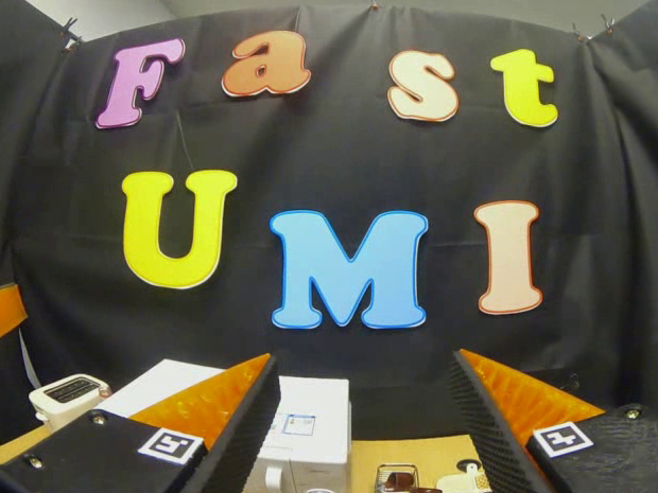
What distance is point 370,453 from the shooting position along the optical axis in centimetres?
64.3

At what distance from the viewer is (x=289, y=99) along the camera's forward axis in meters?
0.72

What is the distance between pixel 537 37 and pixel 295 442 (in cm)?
123.1

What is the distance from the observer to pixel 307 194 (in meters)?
0.73

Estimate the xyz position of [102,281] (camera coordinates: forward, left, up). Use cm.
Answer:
(71.0, 57.1, -11.4)

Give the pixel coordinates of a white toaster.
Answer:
(68,398)

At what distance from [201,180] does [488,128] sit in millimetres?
689

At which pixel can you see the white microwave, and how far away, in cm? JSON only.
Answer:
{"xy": [306, 453], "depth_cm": 38.8}

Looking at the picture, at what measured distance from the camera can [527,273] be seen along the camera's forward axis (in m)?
0.70

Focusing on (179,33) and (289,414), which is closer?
(289,414)

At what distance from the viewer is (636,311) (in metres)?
0.54

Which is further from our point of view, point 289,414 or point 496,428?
point 289,414

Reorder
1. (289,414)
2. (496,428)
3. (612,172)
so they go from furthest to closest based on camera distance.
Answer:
1. (612,172)
2. (289,414)
3. (496,428)

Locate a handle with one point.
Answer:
(277, 490)

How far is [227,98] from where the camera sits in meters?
0.71

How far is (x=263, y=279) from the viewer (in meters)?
0.73

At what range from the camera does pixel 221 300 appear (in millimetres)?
729

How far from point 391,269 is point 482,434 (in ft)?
2.12

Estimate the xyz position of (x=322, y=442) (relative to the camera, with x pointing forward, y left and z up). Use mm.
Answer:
(416, 18, -326)

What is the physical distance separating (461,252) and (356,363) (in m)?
0.37
